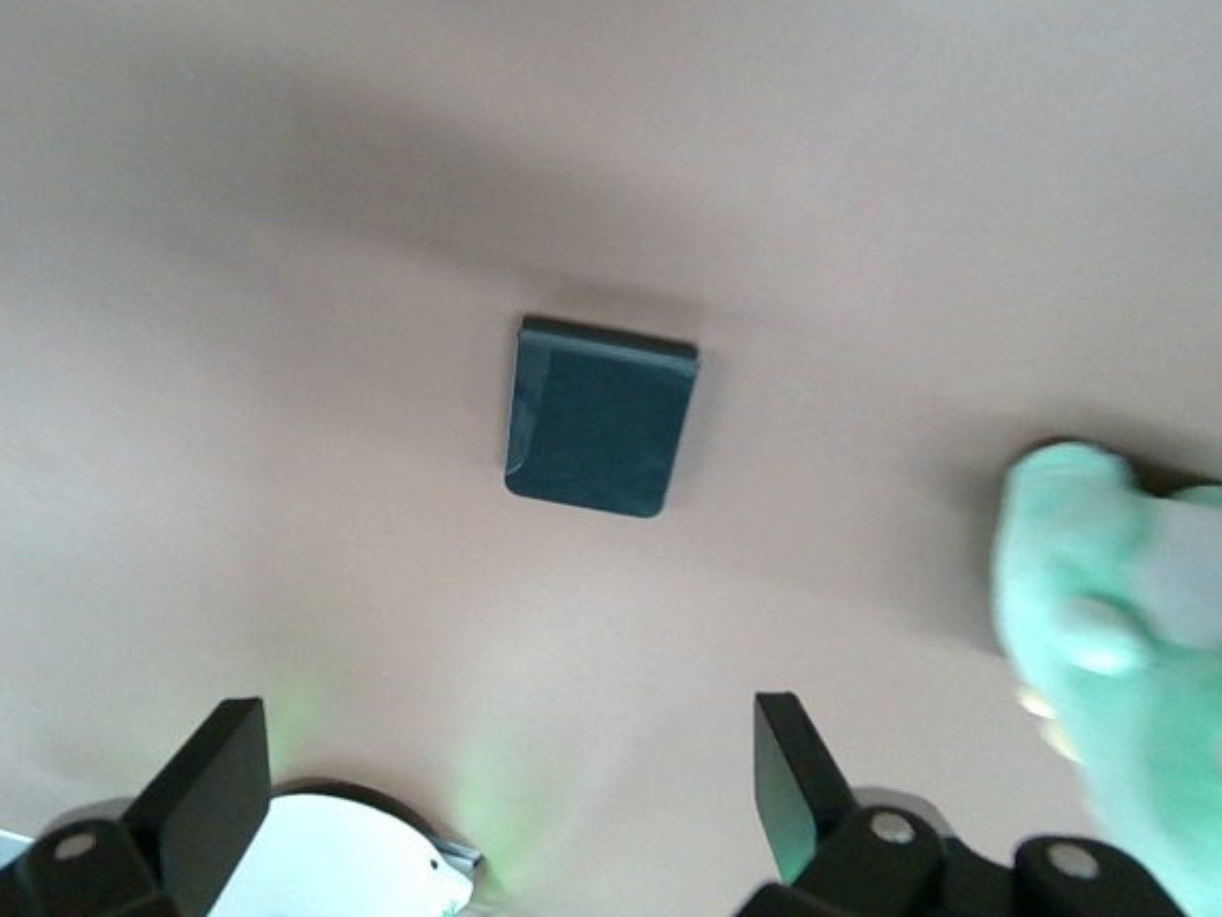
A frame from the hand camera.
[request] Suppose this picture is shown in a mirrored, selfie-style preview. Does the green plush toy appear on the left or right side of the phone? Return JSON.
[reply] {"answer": "left"}
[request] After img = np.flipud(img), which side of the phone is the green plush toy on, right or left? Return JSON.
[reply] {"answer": "right"}
